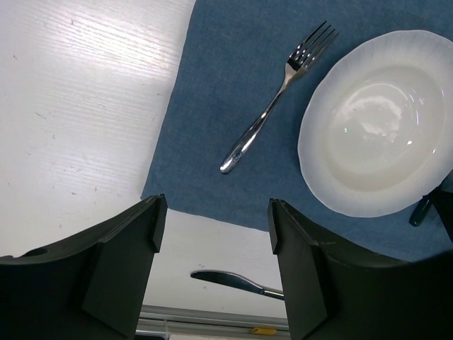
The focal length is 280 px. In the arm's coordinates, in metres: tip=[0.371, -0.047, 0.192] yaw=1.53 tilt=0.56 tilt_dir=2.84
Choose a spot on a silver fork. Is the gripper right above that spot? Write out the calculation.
Silver fork: at (312, 47)
Going straight down, the gripper lands at: (197, 135)
Error right in the picture ≈ 0.122 m
Error up in the picture ≈ 0.092 m
Picture right, in the arm's axes = (cos(yaw), sin(yaw)) = (cos(1.53), sin(1.53)) = (0.041, 0.999)
Picture up, in the arm's axes = (-sin(yaw), cos(yaw)) = (-0.999, 0.041)
Move = error right × picture right + error up × picture up = 0.122 × (0.041, 0.999) + 0.092 × (-0.999, 0.041) = (-0.087, 0.126) m
New position = tip + move = (0.371, -0.047) + (-0.087, 0.126) = (0.284, 0.079) m
Distance to move = √((-0.087)² + 0.126²) = 0.153 m
Lined up (within 0.02 m)? 0.153 ≥ 0.02, so no
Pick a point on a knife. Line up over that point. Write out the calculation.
Knife: at (231, 280)
Going straight down, the gripper lands at: (197, 135)
Error right in the picture ≈ 0.045 m
Error up in the picture ≈ -0.217 m
Picture right, in the arm's axes = (cos(yaw), sin(yaw)) = (cos(1.53), sin(1.53)) = (0.041, 0.999)
Picture up, in the arm's axes = (-sin(yaw), cos(yaw)) = (-0.999, 0.041)
Move = error right × picture right + error up × picture up = 0.045 × (0.041, 0.999) + (-0.217) × (-0.999, 0.041) = (0.219, 0.036) m
New position = tip + move = (0.371, -0.047) + (0.219, 0.036) = (0.590, -0.011) m
Distance to move = √(0.219² + 0.036²) = 0.222 m
Lined up before the move (within 0.02 m)? 0.222 ≥ 0.02, so no
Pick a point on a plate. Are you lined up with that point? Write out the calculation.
Plate: at (375, 148)
Going straight down, the gripper lands at: (197, 135)
Error right in the picture ≈ 0.218 m
Error up in the picture ≈ -0.019 m
Picture right, in the arm's axes = (cos(yaw), sin(yaw)) = (cos(1.53), sin(1.53)) = (0.041, 0.999)
Picture up, in the arm's axes = (-sin(yaw), cos(yaw)) = (-0.999, 0.041)
Move = error right × picture right + error up × picture up = 0.218 × (0.041, 0.999) + (-0.019) × (-0.999, 0.041) = (0.028, 0.217) m
New position = tip + move = (0.371, -0.047) + (0.028, 0.217) = (0.399, 0.170) m
Distance to move = √(0.028² + 0.217²) = 0.219 m
Lined up (within 0.02 m)? 0.219 ≥ 0.02, so no
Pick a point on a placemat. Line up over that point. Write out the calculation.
Placemat: at (241, 42)
Going straight down, the gripper lands at: (197, 135)
Error right in the picture ≈ 0.046 m
Error up in the picture ≈ 0.096 m
Picture right, in the arm's axes = (cos(yaw), sin(yaw)) = (cos(1.53), sin(1.53)) = (0.041, 0.999)
Picture up, in the arm's axes = (-sin(yaw), cos(yaw)) = (-0.999, 0.041)
Move = error right × picture right + error up × picture up = 0.046 × (0.041, 0.999) + 0.096 × (-0.999, 0.041) = (-0.094, 0.050) m
New position = tip + move = (0.371, -0.047) + (-0.094, 0.050) = (0.277, 0.003) m
Distance to move = √((-0.094)² + 0.050²) = 0.106 m
Lined up before the move (within 0.02 m)? 0.106 ≥ 0.02, so no
